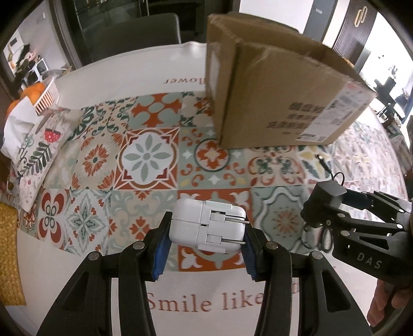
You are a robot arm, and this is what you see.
I'm trying to tell which is farther from the camera, the black adapter seen at x=327, y=199 or the white power adapter seen at x=207, y=228.
a: the white power adapter b: the black adapter
b: the black adapter
How far does the patterned tablecloth seen at x=144, y=155 lie from the point of view of this shot?
a: 8.5 inches b: 17.5 inches c: 2.0 inches d: 4.1 inches
a: 8.5 inches
Measure the patterned tablecloth seen at x=144, y=155 to the black adapter seen at x=327, y=199, straight line.
a: 9.1 inches b: 21.2 inches c: 32.3 inches d: 13.9 inches
a: 9.1 inches
what is distance of the spot at x=220, y=156 to the camera
a: 15.0 inches b: 8.6 inches c: 4.9 inches d: 2.8 inches
b: 8.6 inches
